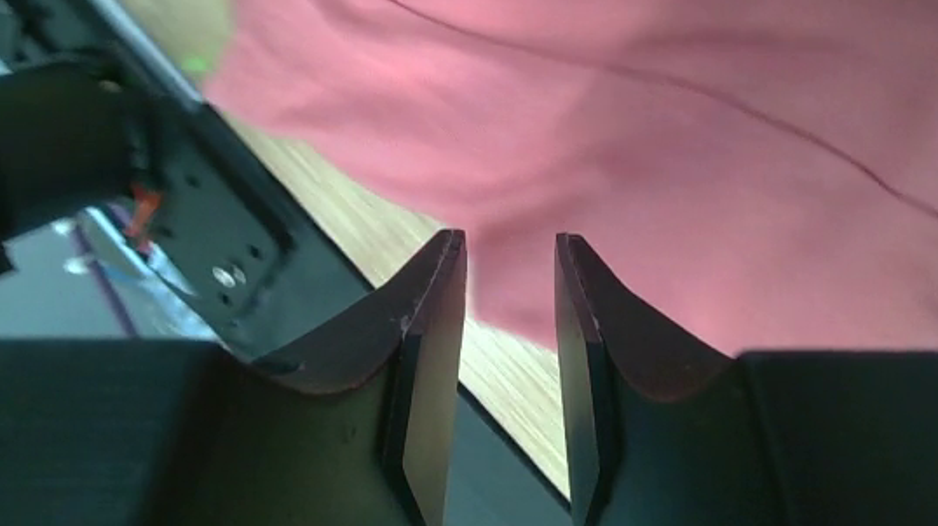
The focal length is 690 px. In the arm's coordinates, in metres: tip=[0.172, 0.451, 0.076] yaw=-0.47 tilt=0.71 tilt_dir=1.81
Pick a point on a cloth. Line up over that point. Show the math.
Cloth: pixel (719, 14)
Going straight down, the gripper lands at: (607, 167)
Gap right in the picture ≈ 0.027 m
Gap up in the picture ≈ 0.046 m
Picture right, in the arm's axes = (cos(yaw), sin(yaw)) = (cos(-0.47), sin(-0.47)) = (0.892, -0.453)
Picture up, in the arm's axes = (-sin(yaw), cos(yaw)) = (0.453, 0.892)
Move = gap right × picture right + gap up × picture up = 0.027 × (0.892, -0.453) + 0.046 × (0.453, 0.892) = (0.045, 0.029) m
New position = tip + move = (0.172, 0.451) + (0.045, 0.029) = (0.217, 0.480) m
Distance to move = √(0.045² + 0.029²) = 0.054 m
Lined up before the move (within 0.02 m)? 0.054 ≥ 0.02, so no
